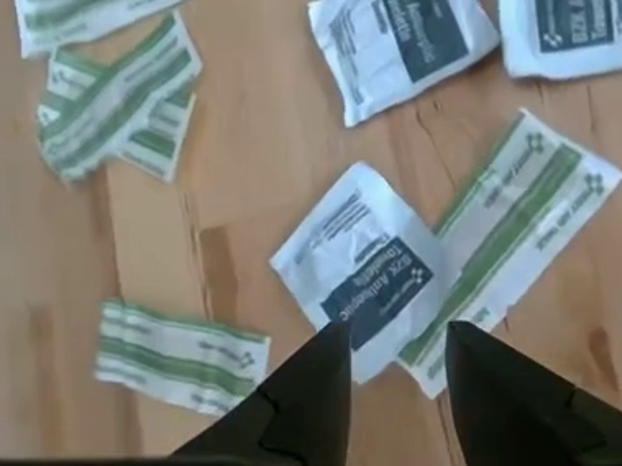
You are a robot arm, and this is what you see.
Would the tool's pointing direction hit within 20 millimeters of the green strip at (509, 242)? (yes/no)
no
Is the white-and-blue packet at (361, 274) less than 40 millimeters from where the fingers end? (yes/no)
no
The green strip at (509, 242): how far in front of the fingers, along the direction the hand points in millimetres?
51 millimeters
